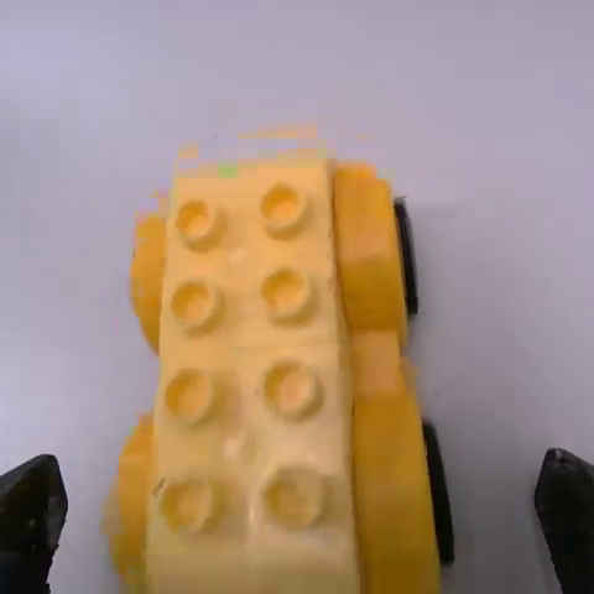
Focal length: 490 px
Lining my fingers up with the small yellow studded plastic block near (x=251, y=514) takes a sideways move of 0.7 cm left.
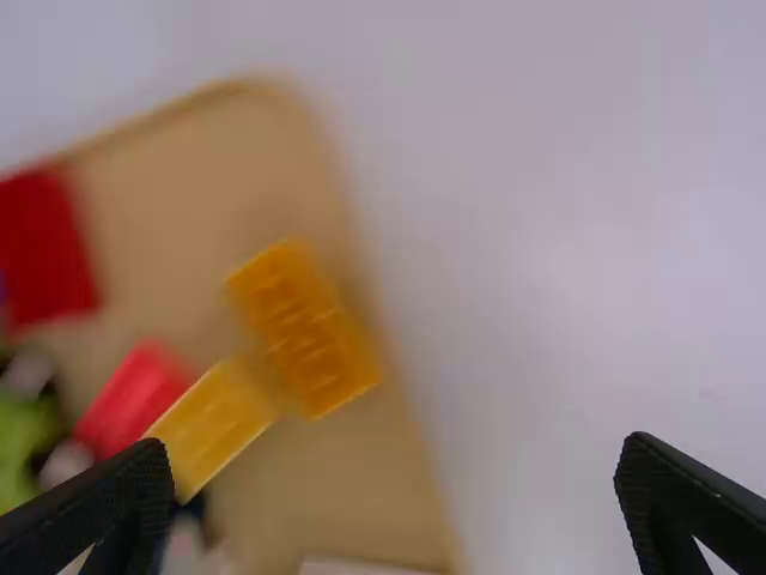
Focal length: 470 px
Lining my fingers up with the yellow block near (x=283, y=298) takes a sideways move of 4.2 cm left.
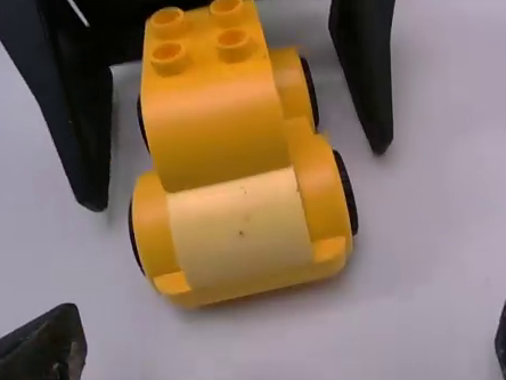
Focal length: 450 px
Lining my fingers up with the studded yellow block near (x=239, y=213) takes a sideways move of 1.3 cm left.
